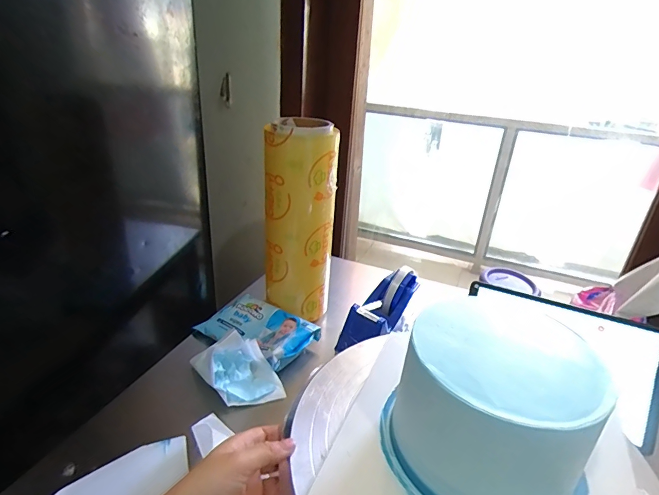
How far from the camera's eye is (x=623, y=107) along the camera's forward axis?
7.101 feet

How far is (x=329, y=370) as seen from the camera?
40.0 centimetres

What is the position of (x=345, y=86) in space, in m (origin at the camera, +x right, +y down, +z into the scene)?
(0.034, -0.347, 0.867)

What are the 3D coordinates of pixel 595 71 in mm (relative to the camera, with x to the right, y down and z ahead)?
(1451, -958, 2195)

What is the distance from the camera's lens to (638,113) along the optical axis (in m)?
2.155

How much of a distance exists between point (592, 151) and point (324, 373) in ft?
7.732

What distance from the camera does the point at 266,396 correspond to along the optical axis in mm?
520

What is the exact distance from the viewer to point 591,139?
215.4cm

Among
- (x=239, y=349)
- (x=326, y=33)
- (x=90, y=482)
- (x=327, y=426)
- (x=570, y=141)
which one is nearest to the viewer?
(x=327, y=426)

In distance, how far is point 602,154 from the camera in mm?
2166

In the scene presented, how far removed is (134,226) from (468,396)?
823 millimetres

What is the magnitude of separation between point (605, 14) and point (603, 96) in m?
0.405

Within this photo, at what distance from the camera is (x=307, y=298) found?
65.1 cm

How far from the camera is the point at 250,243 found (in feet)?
3.427

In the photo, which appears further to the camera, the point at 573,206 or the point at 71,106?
the point at 573,206

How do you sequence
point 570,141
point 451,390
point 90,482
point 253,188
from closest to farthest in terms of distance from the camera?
point 451,390 → point 90,482 → point 253,188 → point 570,141

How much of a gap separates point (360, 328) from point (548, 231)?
7.212 feet

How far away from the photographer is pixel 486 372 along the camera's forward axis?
0.844 feet

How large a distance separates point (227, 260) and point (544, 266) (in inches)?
79.26

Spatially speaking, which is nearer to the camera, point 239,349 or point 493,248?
point 239,349

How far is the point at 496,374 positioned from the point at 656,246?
0.732 metres

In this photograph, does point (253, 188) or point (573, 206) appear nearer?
point (253, 188)

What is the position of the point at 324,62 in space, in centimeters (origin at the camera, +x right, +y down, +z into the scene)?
(-1.1, -38.7, 84.3)
